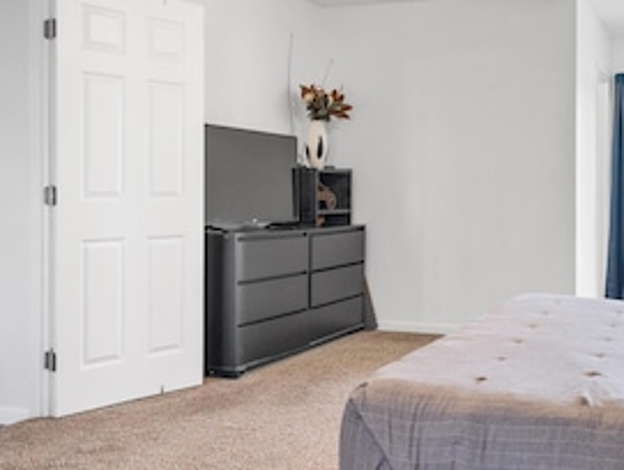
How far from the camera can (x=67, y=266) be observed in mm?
3929

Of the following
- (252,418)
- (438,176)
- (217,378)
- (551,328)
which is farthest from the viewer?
(438,176)

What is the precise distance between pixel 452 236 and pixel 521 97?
1.19m

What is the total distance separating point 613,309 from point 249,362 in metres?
2.40

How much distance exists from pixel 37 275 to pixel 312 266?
189 cm

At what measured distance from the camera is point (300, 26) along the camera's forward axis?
233 inches

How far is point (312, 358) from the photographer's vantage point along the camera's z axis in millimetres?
5015

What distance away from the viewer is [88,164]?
157 inches

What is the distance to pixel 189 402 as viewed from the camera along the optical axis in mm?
4108

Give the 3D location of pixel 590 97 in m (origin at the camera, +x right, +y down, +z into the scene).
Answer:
(2.30, -1.13, 5.80)

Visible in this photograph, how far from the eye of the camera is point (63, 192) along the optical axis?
3.90 metres

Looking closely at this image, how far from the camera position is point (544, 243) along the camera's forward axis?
5364 millimetres

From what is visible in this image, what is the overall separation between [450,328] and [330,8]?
9.09 ft

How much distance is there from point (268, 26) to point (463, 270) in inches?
92.5

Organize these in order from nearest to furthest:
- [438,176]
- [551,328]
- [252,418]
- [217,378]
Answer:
[551,328]
[252,418]
[217,378]
[438,176]

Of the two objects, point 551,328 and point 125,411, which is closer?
point 551,328

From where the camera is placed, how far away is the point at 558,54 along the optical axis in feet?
17.2

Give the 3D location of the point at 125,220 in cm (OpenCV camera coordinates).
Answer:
(-94, -9, 416)

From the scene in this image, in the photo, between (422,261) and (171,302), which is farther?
(422,261)

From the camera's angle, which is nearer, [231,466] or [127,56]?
[231,466]

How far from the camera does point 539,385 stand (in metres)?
1.91

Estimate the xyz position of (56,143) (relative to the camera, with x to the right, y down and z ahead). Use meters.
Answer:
(-1.19, -0.45, 3.87)

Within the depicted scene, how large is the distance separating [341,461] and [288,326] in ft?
10.1
